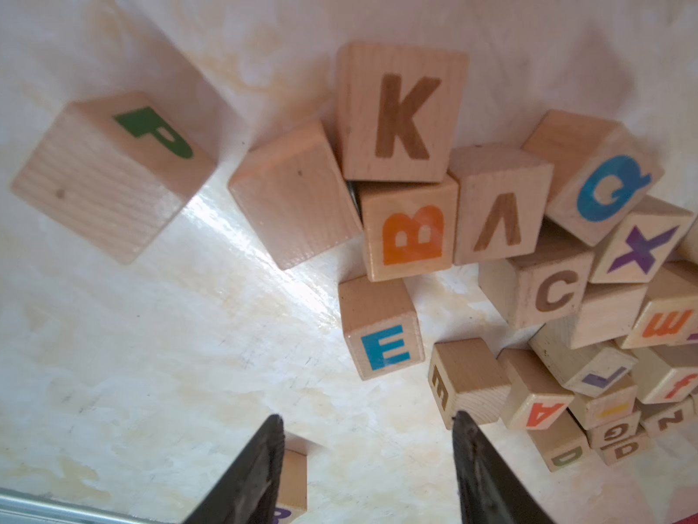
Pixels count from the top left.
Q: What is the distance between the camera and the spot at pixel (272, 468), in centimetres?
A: Around 8.5 centimetres.
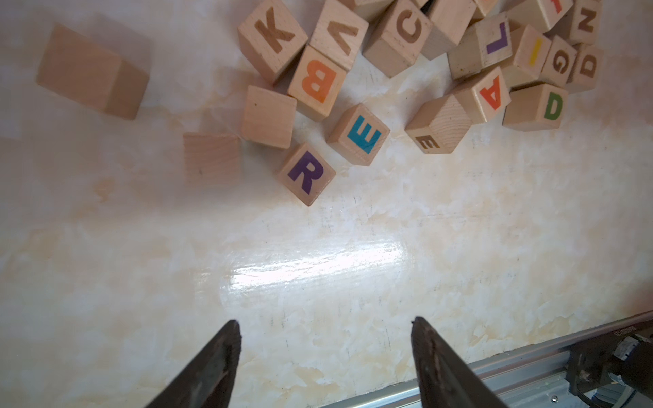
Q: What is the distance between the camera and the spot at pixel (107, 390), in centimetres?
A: Around 16.8 centimetres.
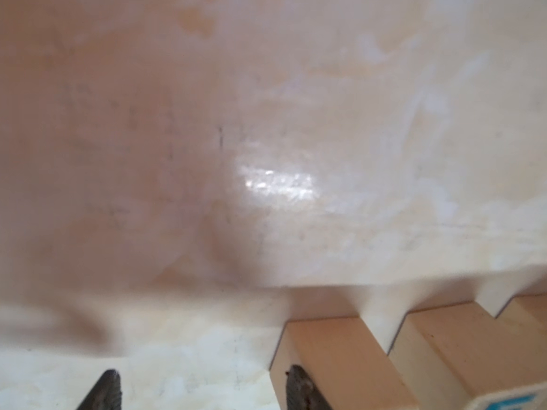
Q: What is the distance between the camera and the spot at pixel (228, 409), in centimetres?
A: Around 13.1 centimetres.
